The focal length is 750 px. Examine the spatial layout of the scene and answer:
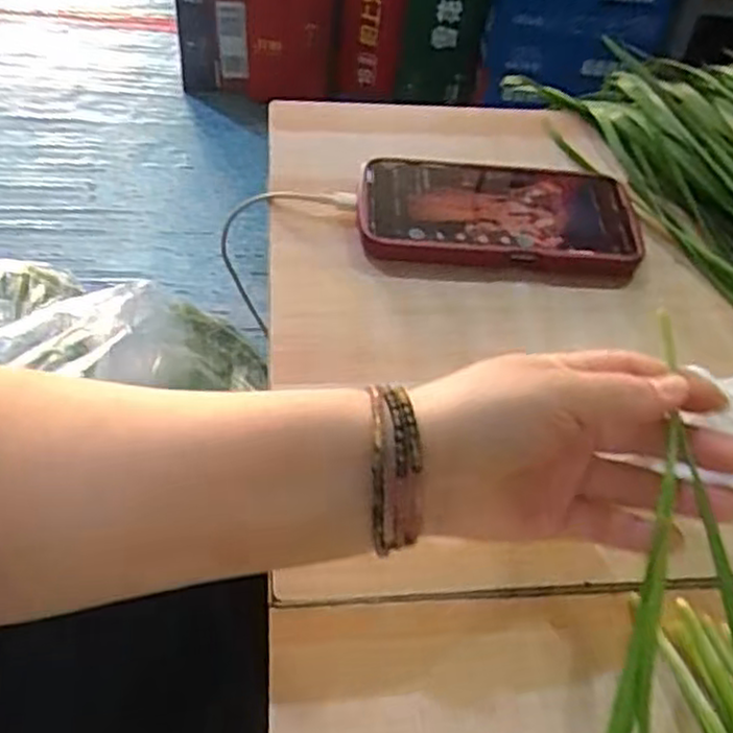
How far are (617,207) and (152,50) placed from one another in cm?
105.3

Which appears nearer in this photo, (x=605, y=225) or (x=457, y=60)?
(x=605, y=225)

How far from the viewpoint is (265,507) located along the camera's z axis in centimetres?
26.2

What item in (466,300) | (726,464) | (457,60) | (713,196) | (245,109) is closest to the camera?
(726,464)

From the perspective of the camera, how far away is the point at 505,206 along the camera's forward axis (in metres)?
0.44

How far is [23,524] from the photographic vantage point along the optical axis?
255 mm

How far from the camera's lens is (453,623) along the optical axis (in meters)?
0.31

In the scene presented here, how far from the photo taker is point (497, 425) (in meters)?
0.27

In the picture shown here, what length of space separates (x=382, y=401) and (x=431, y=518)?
47 mm

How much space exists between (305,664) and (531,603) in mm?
97

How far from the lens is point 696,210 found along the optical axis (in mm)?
466

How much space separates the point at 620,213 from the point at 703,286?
6.5 centimetres

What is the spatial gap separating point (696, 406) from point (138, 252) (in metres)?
0.92

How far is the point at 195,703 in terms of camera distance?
378 millimetres

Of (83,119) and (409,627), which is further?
(83,119)

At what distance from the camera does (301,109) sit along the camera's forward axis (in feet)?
1.60

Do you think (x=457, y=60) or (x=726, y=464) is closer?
(x=726, y=464)

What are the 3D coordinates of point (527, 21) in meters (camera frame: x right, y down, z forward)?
(0.231, -0.495, 1.081)

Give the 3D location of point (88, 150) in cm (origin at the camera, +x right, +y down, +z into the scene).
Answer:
(-43.1, -33.4, 116.8)

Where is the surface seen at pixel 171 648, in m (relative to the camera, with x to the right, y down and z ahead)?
(-0.095, 0.138, 0.369)

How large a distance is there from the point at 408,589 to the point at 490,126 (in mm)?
321

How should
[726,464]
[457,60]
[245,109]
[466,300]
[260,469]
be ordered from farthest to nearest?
1. [245,109]
2. [457,60]
3. [466,300]
4. [726,464]
5. [260,469]

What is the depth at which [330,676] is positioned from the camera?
291mm
